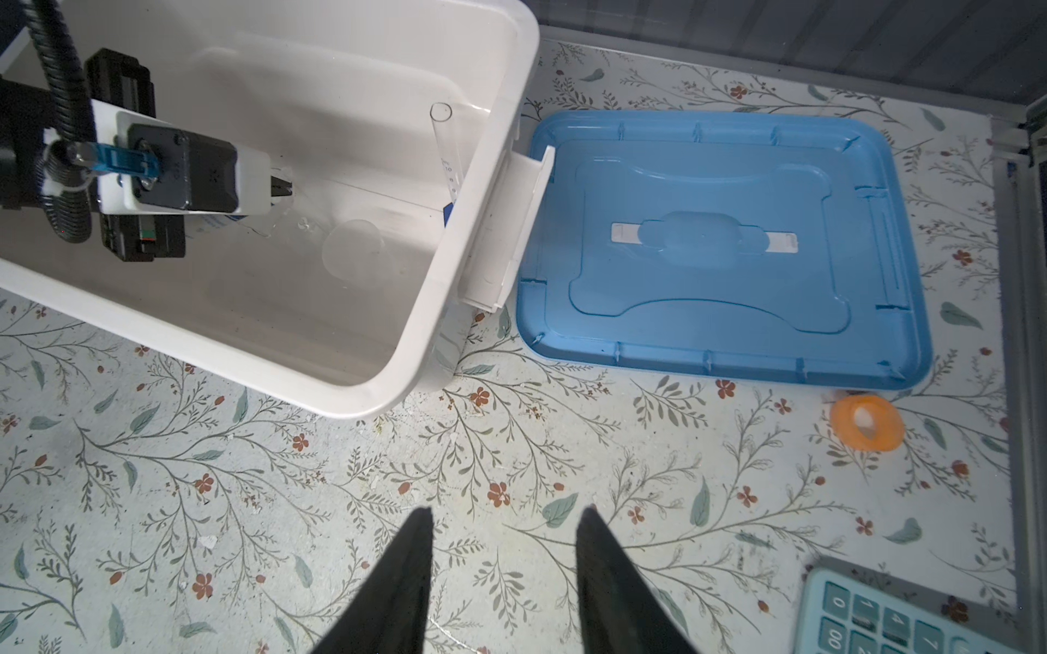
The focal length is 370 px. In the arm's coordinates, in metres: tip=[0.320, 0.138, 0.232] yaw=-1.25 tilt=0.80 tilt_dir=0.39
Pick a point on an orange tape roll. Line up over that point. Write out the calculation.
Orange tape roll: pixel (868, 421)
Where the gripper would land: (519, 476)
Gap right in the picture ≈ 0.277 m
Gap up in the picture ≈ 0.038 m
Picture right, in the arm's axes = (cos(yaw), sin(yaw)) = (cos(-1.25), sin(-1.25)) = (0.315, -0.949)
Picture up, in the arm's axes = (-sin(yaw), cos(yaw)) = (0.949, 0.315)
Move = gap right × picture right + gap up × picture up = 0.277 × (0.315, -0.949) + 0.038 × (0.949, 0.315) = (0.123, -0.251) m
New position = tip + move = (0.320, 0.138) + (0.123, -0.251) = (0.443, -0.113) m
Length of the move = √(0.123² + (-0.251)²) = 0.280 m
Lined up already (within 0.02 m)? 0.280 ≥ 0.02, so no
